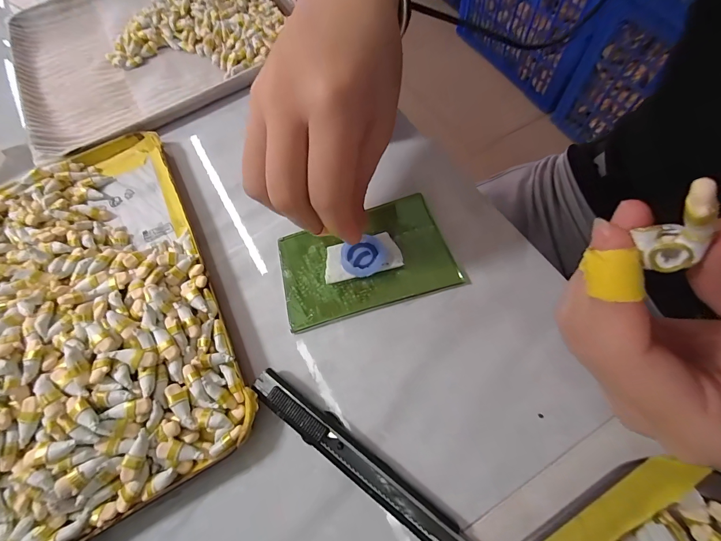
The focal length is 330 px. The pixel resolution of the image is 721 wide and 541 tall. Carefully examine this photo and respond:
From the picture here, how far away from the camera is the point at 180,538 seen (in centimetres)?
15.8

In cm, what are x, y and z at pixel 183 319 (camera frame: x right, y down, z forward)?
(-9.7, 2.7, 18.2)

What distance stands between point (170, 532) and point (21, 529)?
0.204ft

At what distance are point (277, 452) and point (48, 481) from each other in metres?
0.100

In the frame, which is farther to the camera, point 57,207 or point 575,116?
point 575,116

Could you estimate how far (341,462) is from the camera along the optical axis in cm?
16.0

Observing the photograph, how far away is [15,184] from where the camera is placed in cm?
24.0

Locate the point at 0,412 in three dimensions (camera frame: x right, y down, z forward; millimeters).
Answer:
(-167, 66, 154)

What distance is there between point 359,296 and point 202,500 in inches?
5.12

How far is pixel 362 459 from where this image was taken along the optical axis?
161mm

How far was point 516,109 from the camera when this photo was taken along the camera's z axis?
1.162 metres

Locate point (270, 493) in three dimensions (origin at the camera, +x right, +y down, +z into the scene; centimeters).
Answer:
(-4.5, 11.1, 16.4)

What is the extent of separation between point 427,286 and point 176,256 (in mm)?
156

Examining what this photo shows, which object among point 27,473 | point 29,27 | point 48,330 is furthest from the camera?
point 29,27

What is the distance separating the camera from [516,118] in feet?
3.830

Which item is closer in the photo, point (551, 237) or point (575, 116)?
point (551, 237)

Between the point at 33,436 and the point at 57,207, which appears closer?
the point at 33,436

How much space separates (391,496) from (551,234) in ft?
1.028

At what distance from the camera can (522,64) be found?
1188mm

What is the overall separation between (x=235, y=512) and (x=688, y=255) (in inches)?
8.20

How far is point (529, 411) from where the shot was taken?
170 mm

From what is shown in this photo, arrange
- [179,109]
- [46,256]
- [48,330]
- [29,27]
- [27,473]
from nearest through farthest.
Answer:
[27,473]
[48,330]
[46,256]
[179,109]
[29,27]

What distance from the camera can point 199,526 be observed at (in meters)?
0.160
